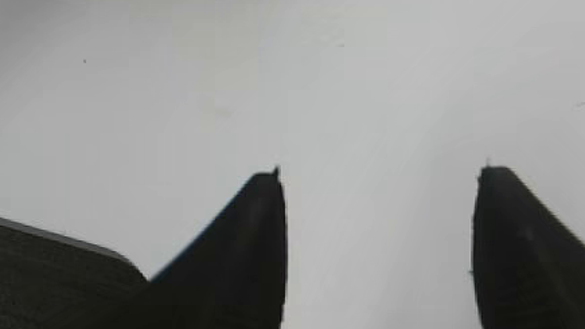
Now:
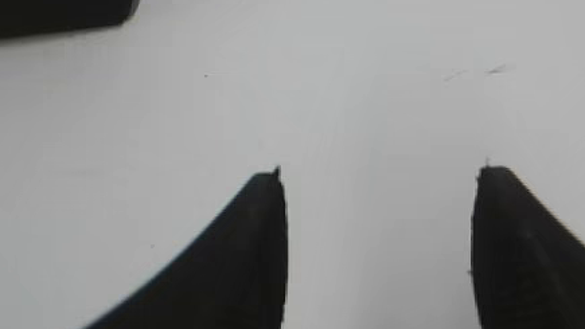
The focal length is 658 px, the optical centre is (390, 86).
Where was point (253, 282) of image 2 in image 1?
on the gripper
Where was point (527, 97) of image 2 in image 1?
out of view
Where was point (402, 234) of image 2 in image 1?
hidden
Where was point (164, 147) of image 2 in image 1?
[292, 104]
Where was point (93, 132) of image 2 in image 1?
[232, 75]
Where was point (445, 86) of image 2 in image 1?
[575, 111]
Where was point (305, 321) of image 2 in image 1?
[388, 306]
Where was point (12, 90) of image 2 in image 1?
[170, 20]
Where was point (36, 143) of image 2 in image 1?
[181, 73]
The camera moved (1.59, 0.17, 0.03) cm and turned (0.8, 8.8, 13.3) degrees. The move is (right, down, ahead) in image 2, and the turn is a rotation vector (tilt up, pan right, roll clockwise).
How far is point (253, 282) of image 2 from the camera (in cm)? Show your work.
Same point in image 1: it moves with the camera, so can't triangulate
Estimated depth ≈ 9.1 cm
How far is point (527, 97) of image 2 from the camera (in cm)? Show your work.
Same point in image 1: out of view, so can't triangulate
Estimated depth ≈ 38.6 cm
